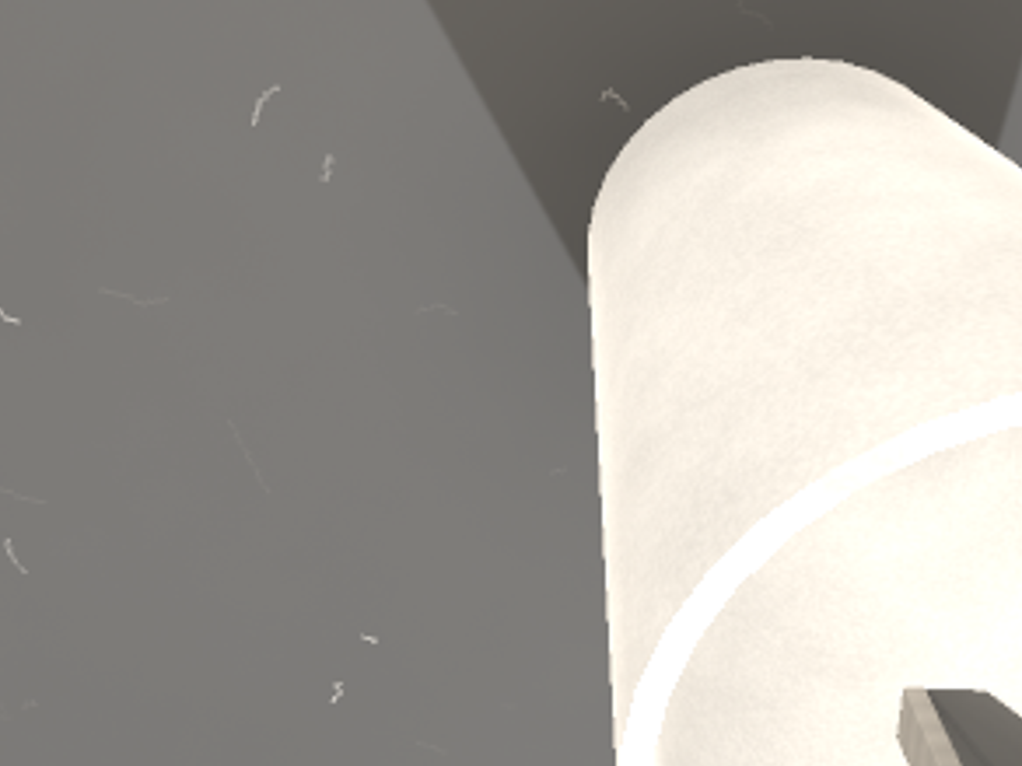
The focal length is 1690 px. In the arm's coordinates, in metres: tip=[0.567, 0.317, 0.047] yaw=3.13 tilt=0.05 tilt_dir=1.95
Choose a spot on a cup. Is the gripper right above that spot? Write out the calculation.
Cup: pixel (1002, 564)
Going straight down, the gripper lands at: (360, 113)
Gap right in the image ≈ 0.082 m
Gap up in the image ≈ -0.045 m
Image right, in the arm's axes = (cos(yaw), sin(yaw)) = (cos(3.13), sin(3.13)) = (-1.000, 0.012)
Image up, in the arm's axes = (-sin(yaw), cos(yaw)) = (-0.012, -1.000)
Move = gap right · image right + gap up · image up = 0.082 · (-1.000, 0.012) + (-0.045) · (-0.012, -1.000) = (-0.081, 0.046) m
Target = tip + move = (0.567, 0.317) + (-0.081, 0.046) = (0.486, 0.363) m
Distance to move = √((-0.081)² + 0.046²) = 0.093 m
Lined up (within 0.02 m)? 0.093 ≥ 0.02, so no
